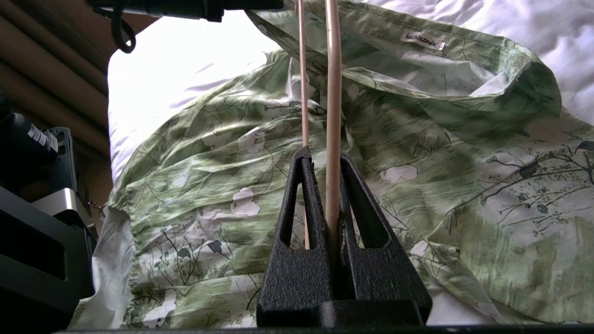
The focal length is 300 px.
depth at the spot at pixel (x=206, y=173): 44.0 cm
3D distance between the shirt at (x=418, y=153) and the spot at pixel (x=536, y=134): 11.4 cm
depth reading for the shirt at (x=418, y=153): 35.3 cm
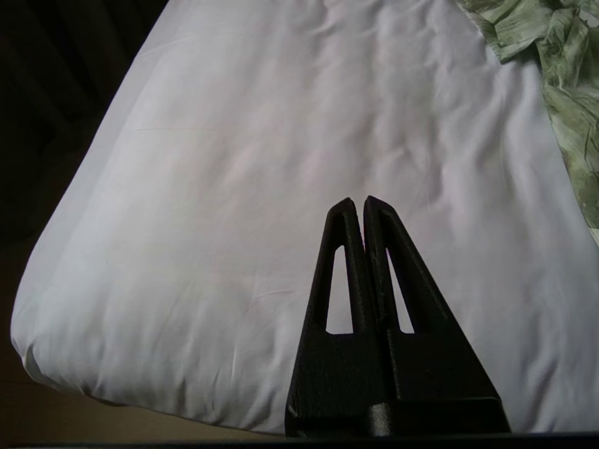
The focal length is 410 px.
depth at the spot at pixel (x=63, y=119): 132.0 cm
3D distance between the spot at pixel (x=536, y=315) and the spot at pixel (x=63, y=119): 144.6 cm
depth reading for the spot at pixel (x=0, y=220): 111.3 cm
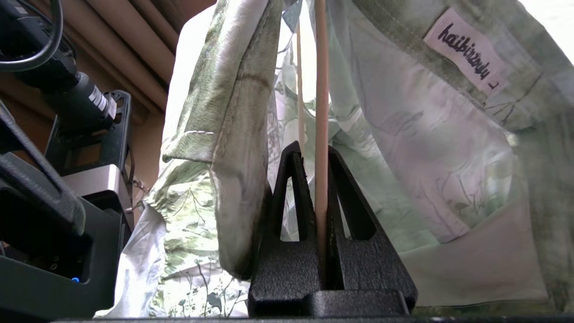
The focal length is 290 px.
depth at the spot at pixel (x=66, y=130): 57.2 cm
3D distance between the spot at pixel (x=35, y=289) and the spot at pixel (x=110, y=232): 14.8 cm
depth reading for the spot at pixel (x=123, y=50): 124.8 cm
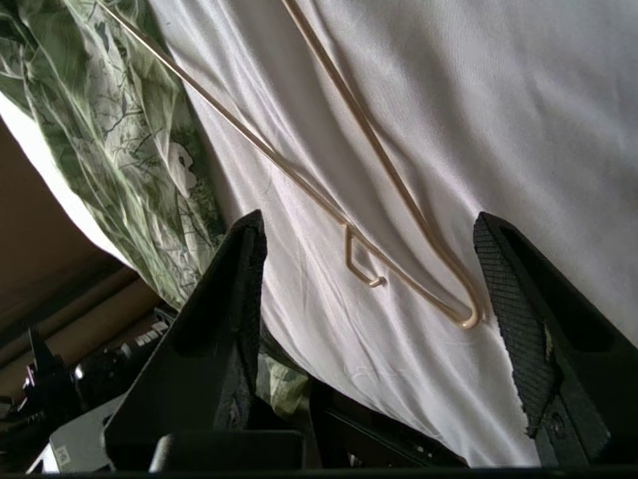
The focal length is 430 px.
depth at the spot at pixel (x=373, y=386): 28.8 cm
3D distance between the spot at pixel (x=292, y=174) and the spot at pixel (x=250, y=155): 4.5 cm
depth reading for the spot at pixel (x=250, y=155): 24.9 cm
